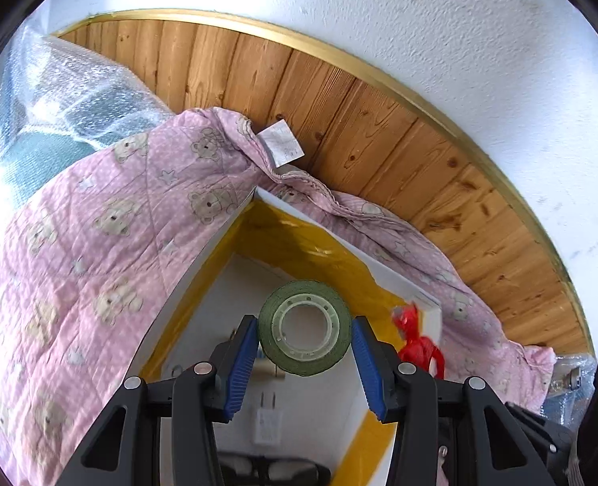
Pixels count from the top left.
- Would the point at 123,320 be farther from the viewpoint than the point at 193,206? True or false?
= false
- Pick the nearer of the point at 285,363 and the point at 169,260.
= point at 285,363
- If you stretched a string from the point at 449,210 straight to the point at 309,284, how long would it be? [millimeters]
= 299
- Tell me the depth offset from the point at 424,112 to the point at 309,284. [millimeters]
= -115
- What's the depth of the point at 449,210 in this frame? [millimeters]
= 316
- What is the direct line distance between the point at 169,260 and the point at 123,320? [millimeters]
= 93
